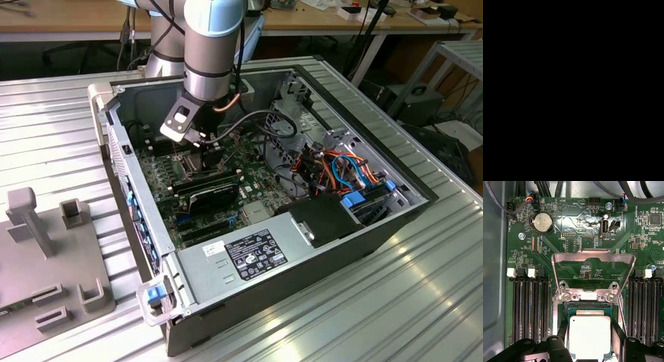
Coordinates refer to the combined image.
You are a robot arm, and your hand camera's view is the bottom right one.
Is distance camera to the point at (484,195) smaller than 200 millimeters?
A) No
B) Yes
B

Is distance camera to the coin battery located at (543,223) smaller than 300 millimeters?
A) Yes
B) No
A

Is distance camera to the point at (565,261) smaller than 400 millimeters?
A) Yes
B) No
A

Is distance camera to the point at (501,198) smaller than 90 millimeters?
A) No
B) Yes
A

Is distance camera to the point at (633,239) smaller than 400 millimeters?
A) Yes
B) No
A

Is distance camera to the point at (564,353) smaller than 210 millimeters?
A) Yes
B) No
A

